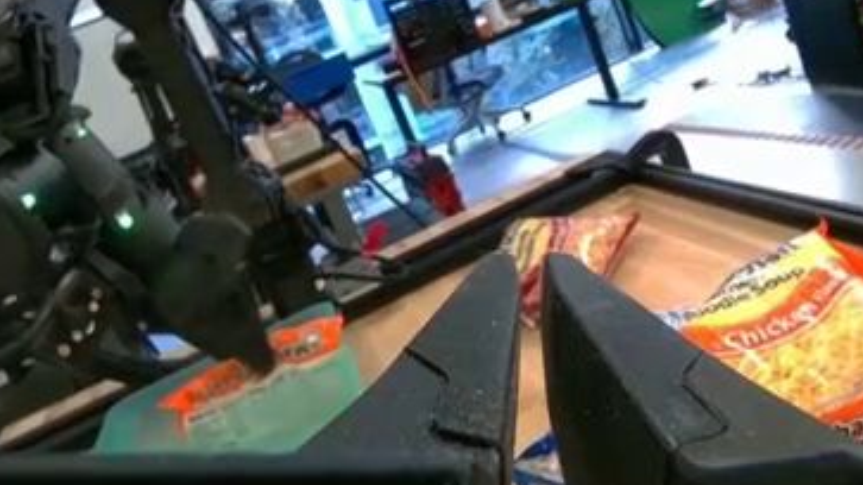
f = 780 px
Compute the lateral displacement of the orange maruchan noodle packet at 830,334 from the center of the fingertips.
Right 15.5 cm.

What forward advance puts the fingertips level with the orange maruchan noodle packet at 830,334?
About 21.3 cm.

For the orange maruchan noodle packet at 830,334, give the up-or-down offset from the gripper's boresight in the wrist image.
Down 14.1 cm.

